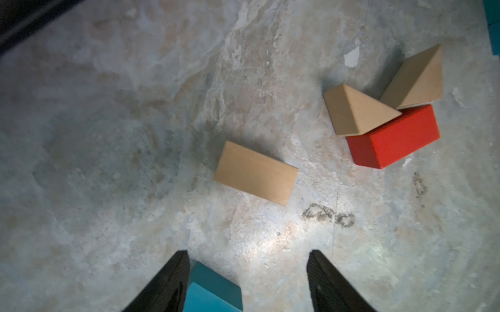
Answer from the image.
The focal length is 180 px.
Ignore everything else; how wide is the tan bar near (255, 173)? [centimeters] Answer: Around 2.9 centimeters.
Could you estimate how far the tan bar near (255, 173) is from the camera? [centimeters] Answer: Around 12.9 centimeters.
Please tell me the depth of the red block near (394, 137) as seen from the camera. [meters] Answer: Around 0.143 meters.
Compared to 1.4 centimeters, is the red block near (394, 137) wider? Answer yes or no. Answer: Yes.
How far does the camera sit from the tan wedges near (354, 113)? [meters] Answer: Around 0.137 meters.
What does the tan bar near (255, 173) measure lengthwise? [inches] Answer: Around 2.3 inches.
